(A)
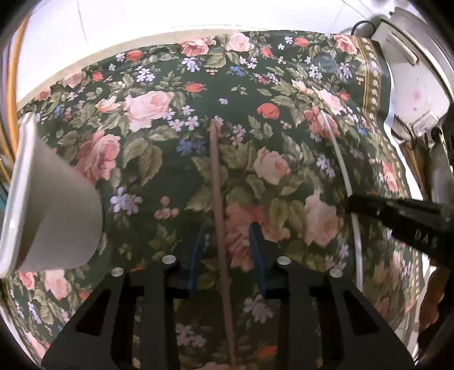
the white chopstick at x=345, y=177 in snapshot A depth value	0.160 meters
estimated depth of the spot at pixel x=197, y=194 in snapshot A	0.136 meters
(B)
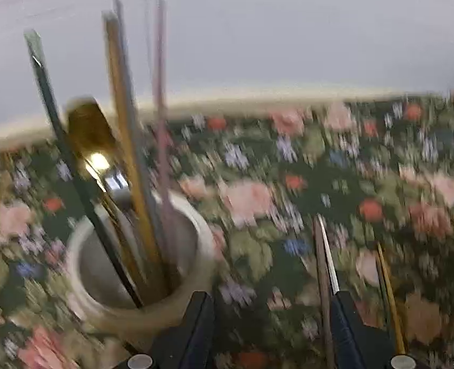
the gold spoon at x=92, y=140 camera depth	0.193 meters
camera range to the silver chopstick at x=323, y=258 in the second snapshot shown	0.287 meters
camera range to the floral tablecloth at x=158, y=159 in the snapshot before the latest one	0.141 meters
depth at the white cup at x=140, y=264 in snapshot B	0.214 meters
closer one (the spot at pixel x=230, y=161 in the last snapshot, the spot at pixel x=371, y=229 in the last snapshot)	the spot at pixel x=371, y=229 in the last snapshot
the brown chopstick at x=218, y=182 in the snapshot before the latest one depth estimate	0.143 meters
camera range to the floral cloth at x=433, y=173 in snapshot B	0.375 meters
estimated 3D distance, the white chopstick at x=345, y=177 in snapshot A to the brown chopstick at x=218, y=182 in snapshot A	0.138 meters
